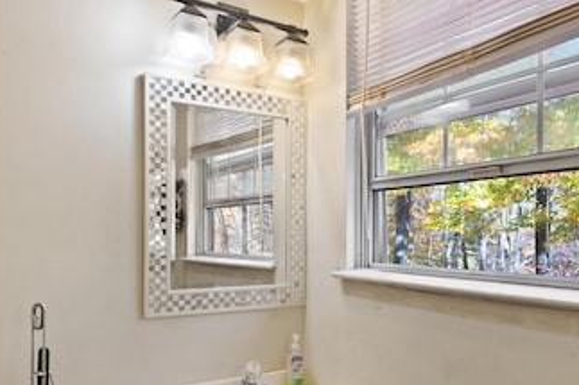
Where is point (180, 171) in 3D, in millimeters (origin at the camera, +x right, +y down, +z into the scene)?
(-354, -63, 1635)

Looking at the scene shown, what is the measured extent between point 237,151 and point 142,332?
69cm

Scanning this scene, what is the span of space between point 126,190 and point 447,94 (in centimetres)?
101

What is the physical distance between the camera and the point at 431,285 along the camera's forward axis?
131 centimetres

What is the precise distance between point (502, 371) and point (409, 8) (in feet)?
3.52

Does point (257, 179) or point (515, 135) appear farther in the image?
point (257, 179)

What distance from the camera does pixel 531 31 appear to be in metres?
1.20

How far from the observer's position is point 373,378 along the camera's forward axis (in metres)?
1.52

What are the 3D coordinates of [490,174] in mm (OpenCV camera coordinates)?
(532, -42, 1326)

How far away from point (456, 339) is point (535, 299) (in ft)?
0.88

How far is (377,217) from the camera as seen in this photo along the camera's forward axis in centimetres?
172

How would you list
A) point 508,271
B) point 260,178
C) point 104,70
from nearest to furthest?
point 508,271, point 104,70, point 260,178

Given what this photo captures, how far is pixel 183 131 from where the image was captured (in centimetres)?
166

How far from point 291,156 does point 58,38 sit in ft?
2.73

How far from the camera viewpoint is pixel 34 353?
4.49ft

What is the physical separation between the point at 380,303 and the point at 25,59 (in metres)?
1.25

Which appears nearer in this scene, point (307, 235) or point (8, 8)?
point (8, 8)

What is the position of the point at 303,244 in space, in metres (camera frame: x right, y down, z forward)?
(0.05, 0.20, 1.86)

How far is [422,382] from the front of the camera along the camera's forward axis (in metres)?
1.35

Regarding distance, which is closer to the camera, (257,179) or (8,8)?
(8,8)

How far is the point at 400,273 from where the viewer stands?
5.12 ft

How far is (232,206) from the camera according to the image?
1.75 metres

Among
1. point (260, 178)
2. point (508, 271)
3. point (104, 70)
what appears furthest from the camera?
point (260, 178)
